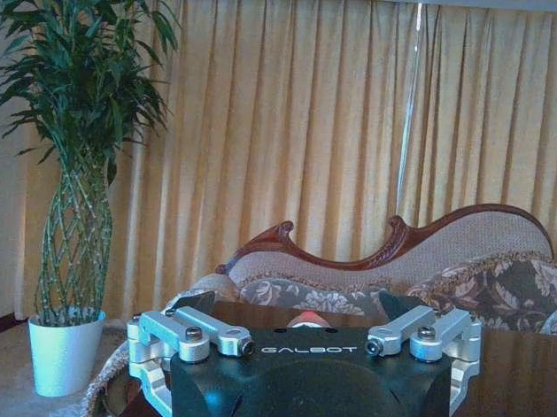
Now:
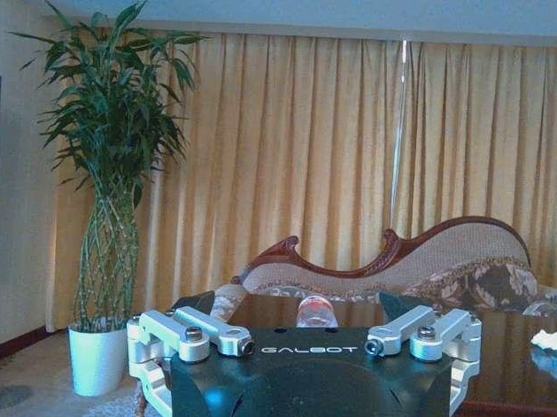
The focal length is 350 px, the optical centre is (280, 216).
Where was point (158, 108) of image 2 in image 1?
[134, 69]
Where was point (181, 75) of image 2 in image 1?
[163, 33]
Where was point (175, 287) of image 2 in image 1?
[158, 276]
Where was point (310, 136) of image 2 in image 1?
[310, 110]
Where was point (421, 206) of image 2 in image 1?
[431, 192]
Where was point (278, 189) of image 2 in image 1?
[273, 168]
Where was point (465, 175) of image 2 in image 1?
[480, 158]
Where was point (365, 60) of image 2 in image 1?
[374, 25]
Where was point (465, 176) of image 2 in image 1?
[480, 159]
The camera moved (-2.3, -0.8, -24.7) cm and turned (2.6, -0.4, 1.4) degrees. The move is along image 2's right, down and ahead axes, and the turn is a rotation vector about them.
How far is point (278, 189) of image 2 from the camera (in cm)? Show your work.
Same point in image 1: (273, 168)
Lens distortion: small
Corrected for the turn = (273, 168) rotated by (-2.6, 0.4, -1.4) degrees = (275, 184)
Parallax in y = 184 - 189 = -5 px, too small to triangulate
Depth ≈ 256.0 cm
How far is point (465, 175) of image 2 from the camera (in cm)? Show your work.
Same point in image 1: (480, 158)
Lens distortion: small
Corrected for the turn = (480, 158) rotated by (-2.6, 0.4, -1.4) degrees = (481, 169)
Parallax in x = 481 - 465 = 16 px
Pixels from centre = 481 - 280 = 201 px
Depth = (focal length · move right - pixels from centre · move ahead) / parallax = (350 · (-2.3) - 201 · (-24.7)) / 16 = (-805 - (-4964.7)) / 16 = 4159.7 / 16 = 260.0 cm
